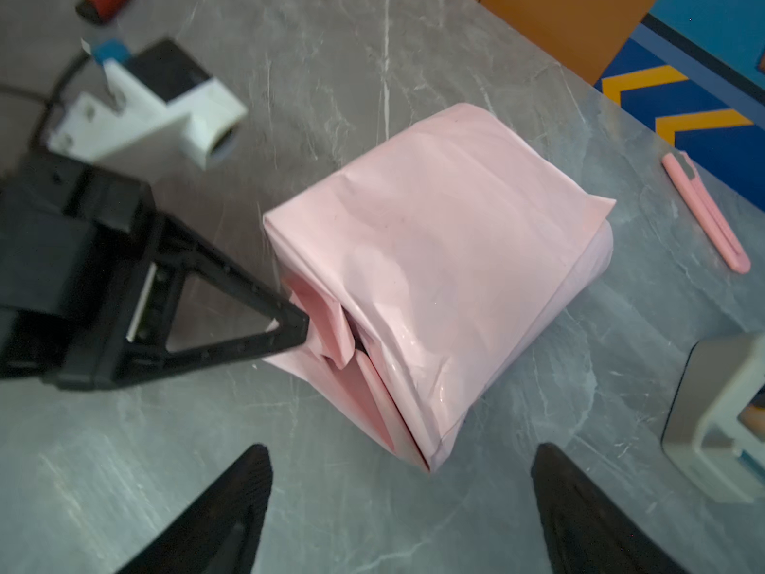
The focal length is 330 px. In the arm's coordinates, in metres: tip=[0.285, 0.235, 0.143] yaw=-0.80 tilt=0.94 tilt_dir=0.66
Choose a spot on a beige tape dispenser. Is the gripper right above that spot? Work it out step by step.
Beige tape dispenser: at (750, 398)
Where the gripper would land: (367, 453)
Error right in the picture ≈ 0.269 m
Error up in the picture ≈ 0.030 m
Picture right, in the arm's axes = (cos(yaw), sin(yaw)) = (cos(-0.80), sin(-0.80)) = (0.697, -0.717)
Picture up, in the arm's axes = (-sin(yaw), cos(yaw)) = (0.717, 0.697)
Move = error right · picture right + error up · picture up = 0.269 · (0.697, -0.717) + 0.030 · (0.717, 0.697) = (0.209, -0.172) m
Goal = tip + move = (0.285, 0.235) + (0.209, -0.172) = (0.494, 0.063) m
Distance to move = √(0.209² + (-0.172)²) = 0.271 m
Lined up (within 0.02 m)? 0.271 ≥ 0.02, so no
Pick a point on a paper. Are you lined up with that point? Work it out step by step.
Paper: at (442, 246)
Where the gripper would land: (367, 453)
Error right in the picture ≈ 0.034 m
Error up in the picture ≈ 0.101 m
Picture right, in the arm's axes = (cos(yaw), sin(yaw)) = (cos(-0.80), sin(-0.80)) = (0.697, -0.717)
Picture up, in the arm's axes = (-sin(yaw), cos(yaw)) = (0.717, 0.697)
Move = error right · picture right + error up · picture up = 0.034 · (0.697, -0.717) + 0.101 · (0.717, 0.697) = (0.096, 0.046) m
Goal = tip + move = (0.285, 0.235) + (0.096, 0.046) = (0.381, 0.281) m
Distance to move = √(0.096² + 0.046²) = 0.106 m
Lined up (within 0.02 m)? 0.106 ≥ 0.02, so no
